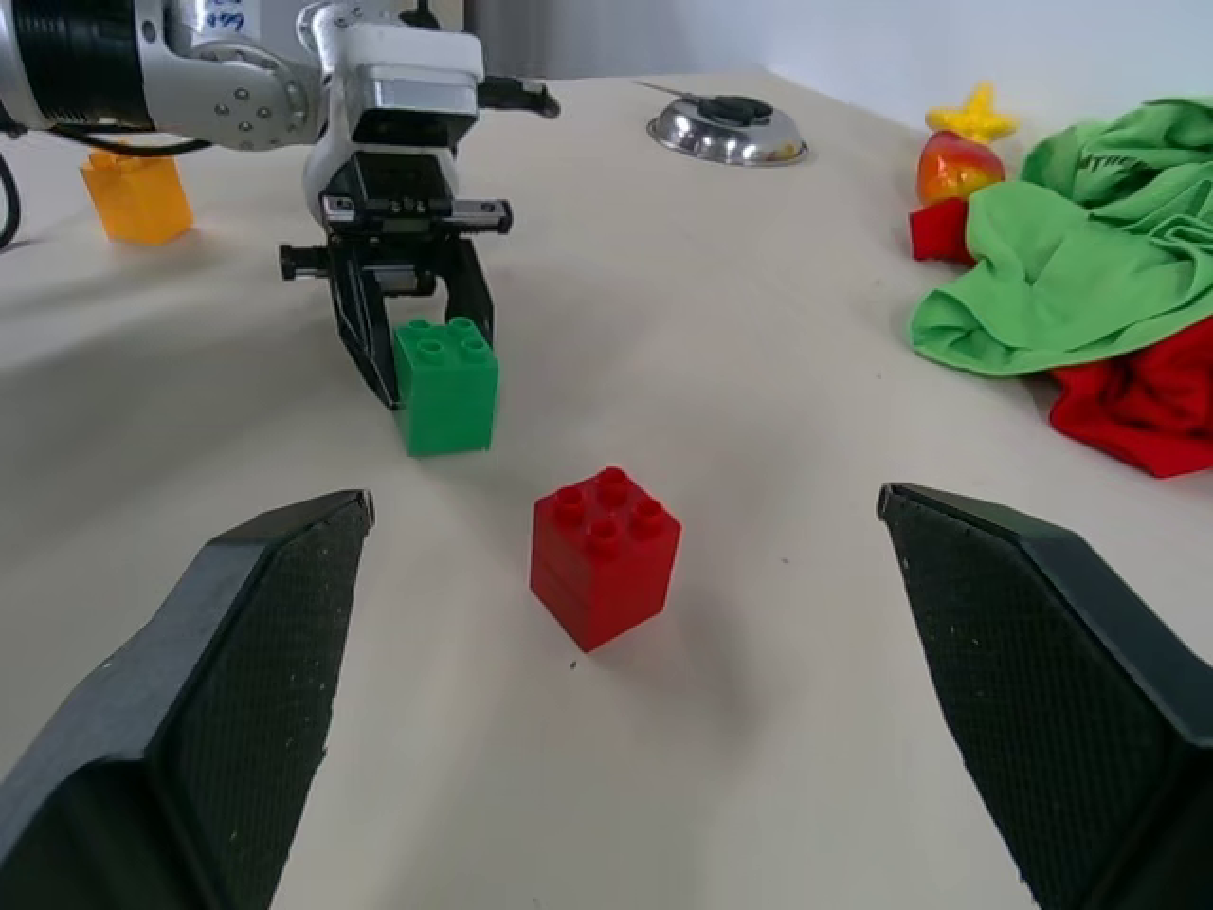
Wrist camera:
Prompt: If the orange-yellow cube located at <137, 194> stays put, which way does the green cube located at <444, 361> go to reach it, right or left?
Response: left

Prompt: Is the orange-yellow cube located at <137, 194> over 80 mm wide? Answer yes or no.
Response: no

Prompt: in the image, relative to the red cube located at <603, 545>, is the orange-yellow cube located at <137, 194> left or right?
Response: left

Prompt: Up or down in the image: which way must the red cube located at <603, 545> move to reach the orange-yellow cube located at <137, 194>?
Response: up

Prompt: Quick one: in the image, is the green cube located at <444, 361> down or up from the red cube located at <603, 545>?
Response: up

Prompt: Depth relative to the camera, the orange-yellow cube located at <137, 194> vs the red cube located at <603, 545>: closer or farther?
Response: farther

